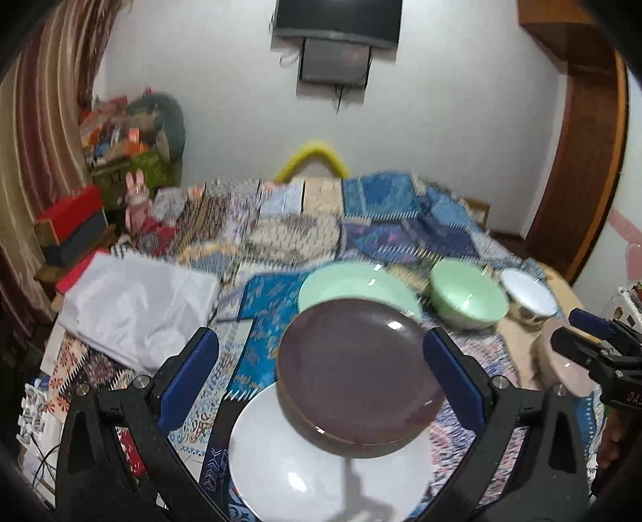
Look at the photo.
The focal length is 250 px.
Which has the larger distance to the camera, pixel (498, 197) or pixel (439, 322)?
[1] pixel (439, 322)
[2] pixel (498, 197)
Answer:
2
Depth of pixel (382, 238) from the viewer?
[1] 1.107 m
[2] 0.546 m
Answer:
2
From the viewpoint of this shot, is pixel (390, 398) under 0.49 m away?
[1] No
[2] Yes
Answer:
2
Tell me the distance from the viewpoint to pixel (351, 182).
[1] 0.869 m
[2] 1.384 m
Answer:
1
